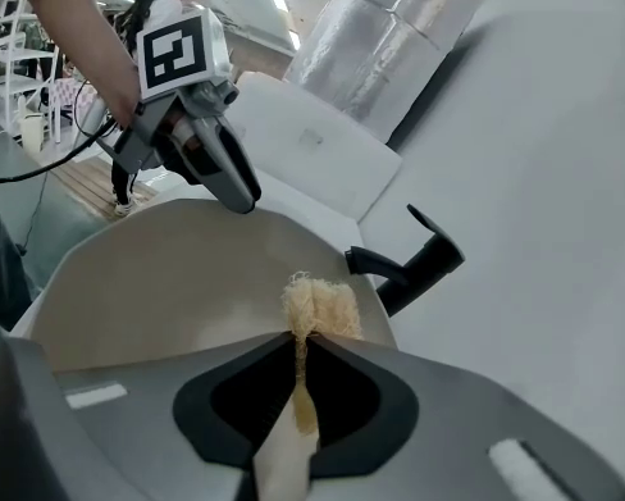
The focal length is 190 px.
### Out of pixel (218,106) and pixel (235,286), which one is the farther away? Tell me briefly.
Between pixel (235,286) and pixel (218,106), the one that lies farther from the camera is pixel (235,286).

### Compare the depth of pixel (418,315) and pixel (277,109). Which is farther? Tell me briefly.
As for pixel (418,315) and pixel (277,109), the farther away is pixel (277,109).

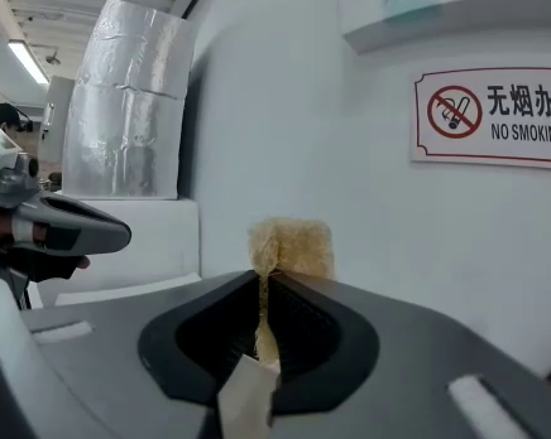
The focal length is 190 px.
### Out of pixel (263,115) and pixel (392,141), which one is the farther away? Tell me briefly.
Between pixel (392,141) and pixel (263,115), the one that lies farther from the camera is pixel (263,115).

### Compare the depth of pixel (444,165) and pixel (235,35). Which is farther? Tell me briefly.
As for pixel (444,165) and pixel (235,35), the farther away is pixel (235,35).

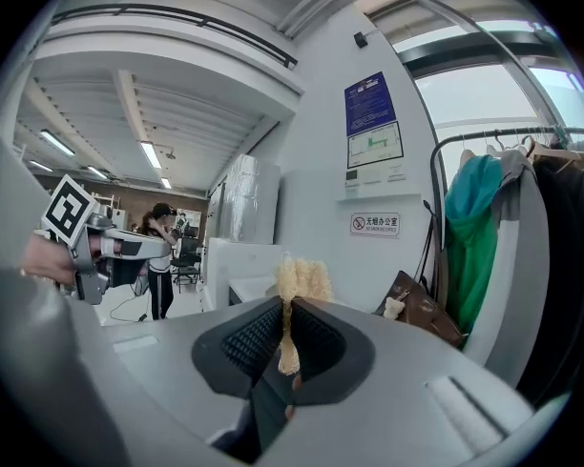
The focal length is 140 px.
### Out of pixel (302,280) and pixel (195,154), which one is the farther away? Tell me briefly.
Between pixel (195,154) and pixel (302,280), the one that lies farther from the camera is pixel (195,154).

### Compare the depth of the sponge at (301,275) and pixel (239,328). Which is farther? Tell me briefly.
As for the sponge at (301,275) and pixel (239,328), the farther away is the sponge at (301,275).

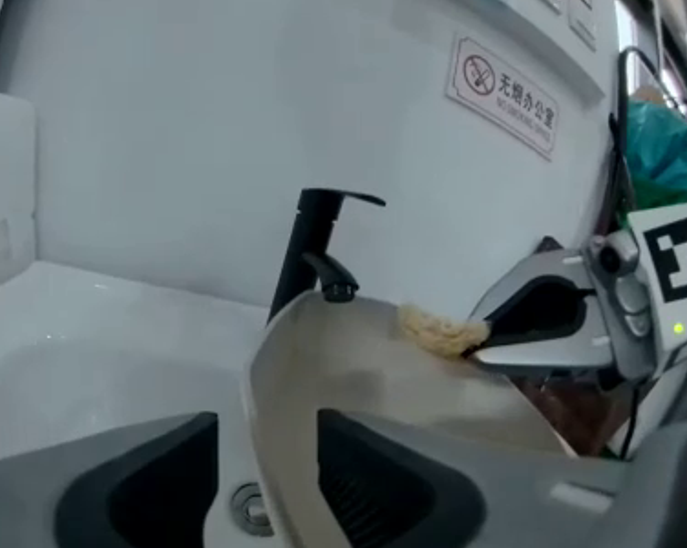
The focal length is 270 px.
### Out of pixel (231,347) and pixel (503,198), which one is the farther away? Tell me briefly.
Between pixel (503,198) and pixel (231,347), the one that lies farther from the camera is pixel (503,198).

### Compare the depth of pixel (331,137) and pixel (468,337). Which is farther? Tell me briefly.
As for pixel (331,137) and pixel (468,337), the farther away is pixel (331,137).

